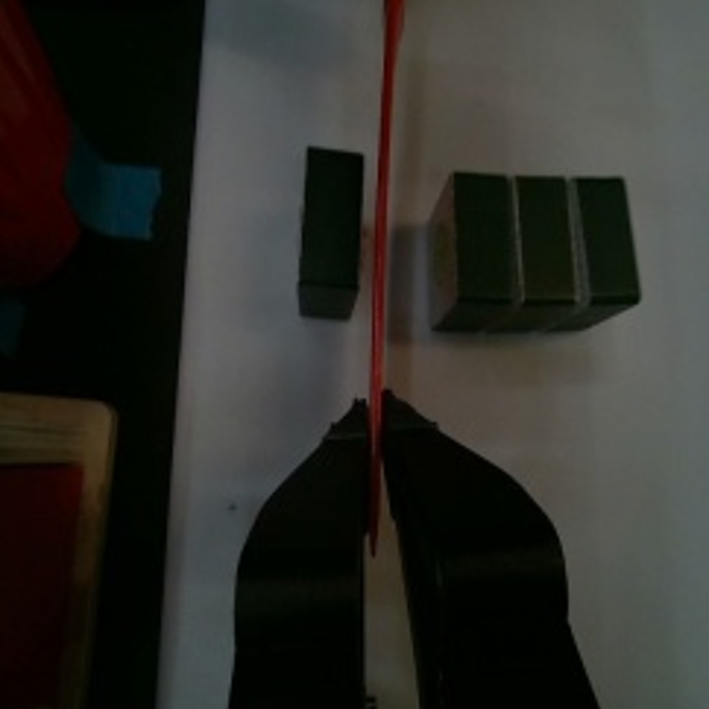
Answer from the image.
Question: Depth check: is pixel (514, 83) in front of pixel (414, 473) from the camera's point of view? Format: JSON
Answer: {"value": false}

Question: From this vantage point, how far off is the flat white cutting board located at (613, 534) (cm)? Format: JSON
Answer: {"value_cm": 19.2}

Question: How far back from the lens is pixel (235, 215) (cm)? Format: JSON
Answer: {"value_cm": 19.7}

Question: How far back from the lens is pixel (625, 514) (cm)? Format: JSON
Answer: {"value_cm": 19.4}

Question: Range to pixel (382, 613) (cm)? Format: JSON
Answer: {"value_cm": 17.6}

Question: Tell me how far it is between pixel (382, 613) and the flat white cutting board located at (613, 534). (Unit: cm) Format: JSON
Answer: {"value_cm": 10.4}

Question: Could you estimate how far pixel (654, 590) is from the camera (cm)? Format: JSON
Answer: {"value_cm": 19.0}

